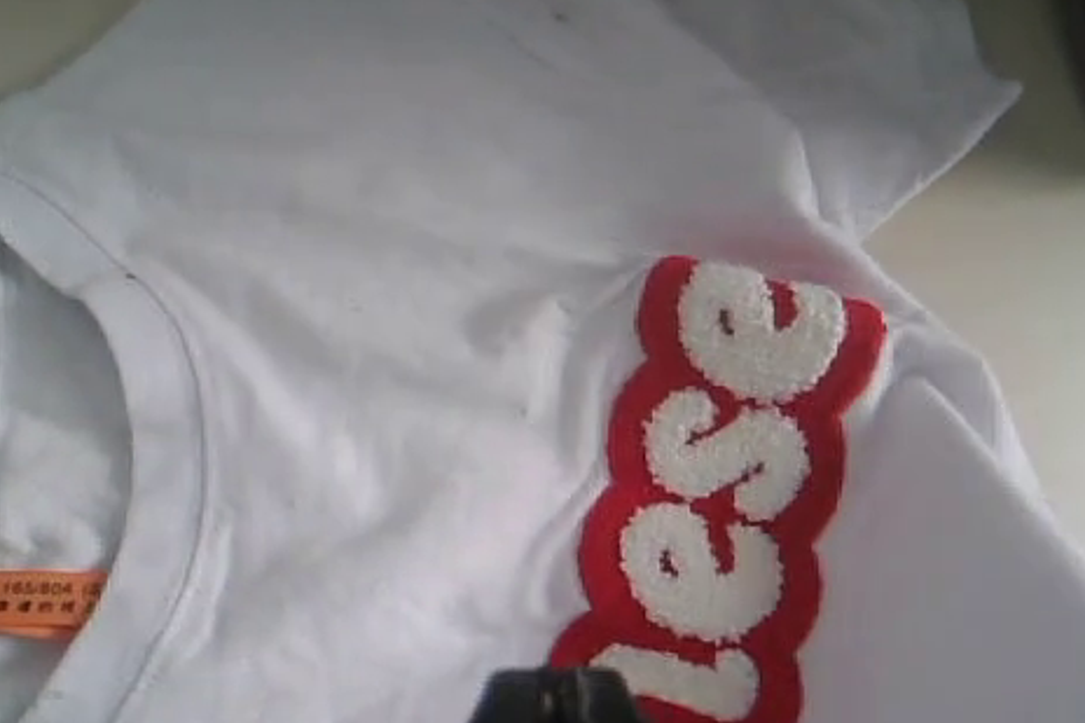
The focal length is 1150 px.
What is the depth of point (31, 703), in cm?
27.2
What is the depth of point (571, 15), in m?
0.341
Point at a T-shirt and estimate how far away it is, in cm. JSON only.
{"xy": [415, 310], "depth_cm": 31.1}
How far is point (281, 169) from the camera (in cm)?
31.7
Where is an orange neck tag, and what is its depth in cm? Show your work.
Position in the image: (15, 602)
Edge pixels: (18, 634), (21, 569)
Size in the image = sqrt((21 - 18)^2 + (634 - 569)^2) = 65 px
Physical size ≈ 1.6 cm
Distance from the camera = focal length * physical size / size in the image = 1150 * 1.6 / 65 = 28.3 cm
